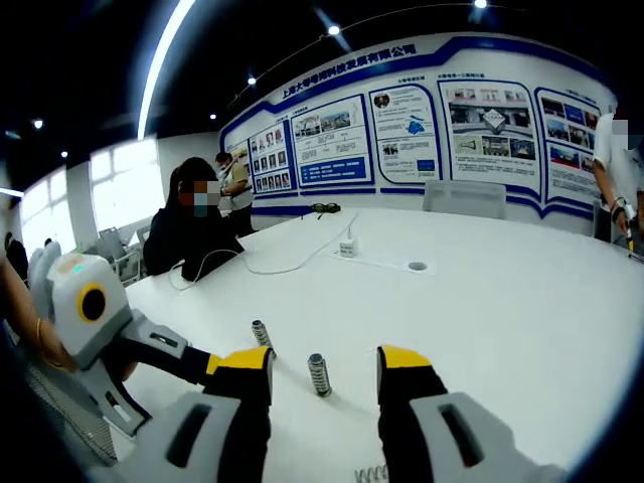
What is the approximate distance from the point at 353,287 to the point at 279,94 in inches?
131.82

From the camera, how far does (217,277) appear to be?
1.605 feet

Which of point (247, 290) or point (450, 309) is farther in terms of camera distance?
point (247, 290)

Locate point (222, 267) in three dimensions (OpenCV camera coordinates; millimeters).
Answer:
(-294, 52, 554)

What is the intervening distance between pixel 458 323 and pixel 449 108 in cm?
206.7

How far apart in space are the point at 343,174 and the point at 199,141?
11.870 feet

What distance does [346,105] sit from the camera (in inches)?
80.22

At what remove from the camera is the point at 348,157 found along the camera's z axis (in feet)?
7.570

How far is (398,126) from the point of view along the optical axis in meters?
1.795

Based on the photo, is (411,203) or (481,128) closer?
(481,128)

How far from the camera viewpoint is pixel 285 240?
28.11 inches

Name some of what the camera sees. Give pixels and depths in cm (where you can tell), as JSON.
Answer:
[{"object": "upright spring", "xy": [320, 374], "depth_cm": 16.5}, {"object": "loose spring", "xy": [370, 473]}]

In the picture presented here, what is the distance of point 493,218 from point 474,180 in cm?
114.8

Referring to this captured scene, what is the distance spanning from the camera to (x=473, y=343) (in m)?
0.198

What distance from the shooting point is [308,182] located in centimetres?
283.6

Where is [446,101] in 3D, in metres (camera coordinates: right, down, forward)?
(1.126, -1.384, 1.377)

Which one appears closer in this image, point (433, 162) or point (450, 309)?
point (450, 309)

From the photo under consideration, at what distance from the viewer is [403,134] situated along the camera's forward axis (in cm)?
180.6
